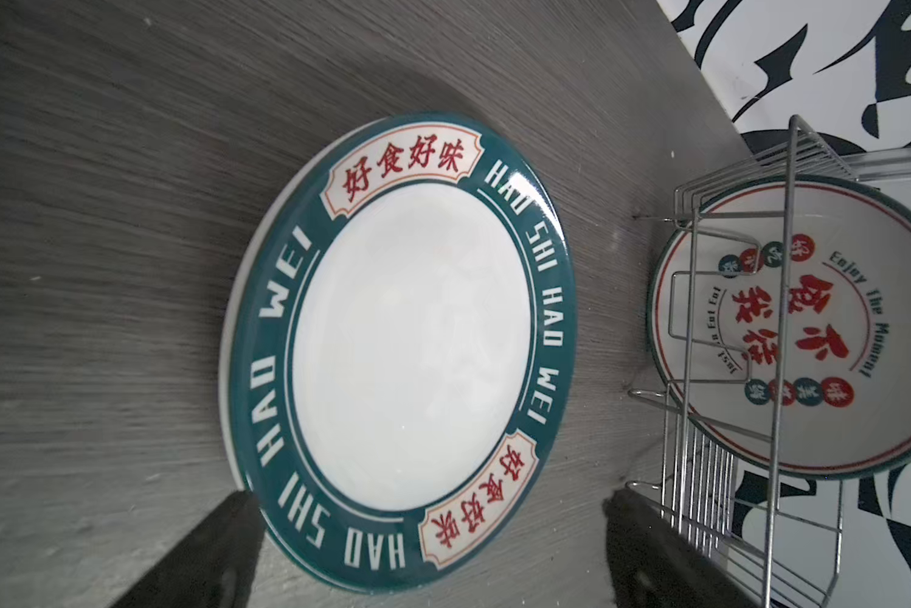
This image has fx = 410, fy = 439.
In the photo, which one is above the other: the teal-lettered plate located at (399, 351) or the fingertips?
the teal-lettered plate located at (399, 351)
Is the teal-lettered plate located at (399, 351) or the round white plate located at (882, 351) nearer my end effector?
teal-lettered plate
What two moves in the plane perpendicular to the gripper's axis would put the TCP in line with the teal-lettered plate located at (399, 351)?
left 1.2 cm; down 2.6 cm
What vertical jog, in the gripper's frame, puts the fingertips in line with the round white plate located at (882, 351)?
down 6.2 cm
